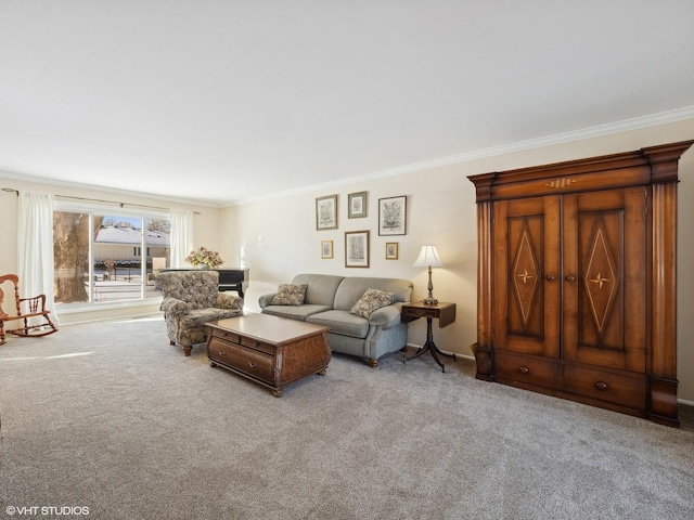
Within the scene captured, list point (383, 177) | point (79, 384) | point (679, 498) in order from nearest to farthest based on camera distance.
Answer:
point (679, 498) < point (79, 384) < point (383, 177)

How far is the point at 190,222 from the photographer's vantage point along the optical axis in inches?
270

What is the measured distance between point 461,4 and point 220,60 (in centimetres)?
145

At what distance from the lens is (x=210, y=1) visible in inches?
61.3

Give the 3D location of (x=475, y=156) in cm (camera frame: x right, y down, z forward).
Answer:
(155, -125, 381)

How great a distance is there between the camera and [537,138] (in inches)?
132

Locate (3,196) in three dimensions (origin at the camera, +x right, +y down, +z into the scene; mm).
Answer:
(-5265, -973, 4852)

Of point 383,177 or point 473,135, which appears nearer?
point 473,135

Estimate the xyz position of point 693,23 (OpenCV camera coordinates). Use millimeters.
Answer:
(1872, -1280, 1709)

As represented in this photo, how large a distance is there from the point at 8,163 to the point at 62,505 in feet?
15.9

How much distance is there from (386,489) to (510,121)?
3115mm

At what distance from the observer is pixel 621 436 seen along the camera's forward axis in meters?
2.20

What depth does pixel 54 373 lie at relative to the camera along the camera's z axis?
329 centimetres

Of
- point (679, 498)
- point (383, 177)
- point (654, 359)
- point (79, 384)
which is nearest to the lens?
point (679, 498)

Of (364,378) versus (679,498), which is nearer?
(679,498)

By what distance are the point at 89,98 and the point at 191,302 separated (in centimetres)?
284

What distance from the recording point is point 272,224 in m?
6.31

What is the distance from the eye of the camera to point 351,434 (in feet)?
7.23

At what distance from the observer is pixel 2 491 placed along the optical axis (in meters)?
1.65

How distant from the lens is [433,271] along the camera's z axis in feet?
13.8

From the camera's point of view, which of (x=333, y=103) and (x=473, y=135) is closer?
(x=333, y=103)

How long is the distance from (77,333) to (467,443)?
18.8ft

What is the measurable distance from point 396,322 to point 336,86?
2479 millimetres
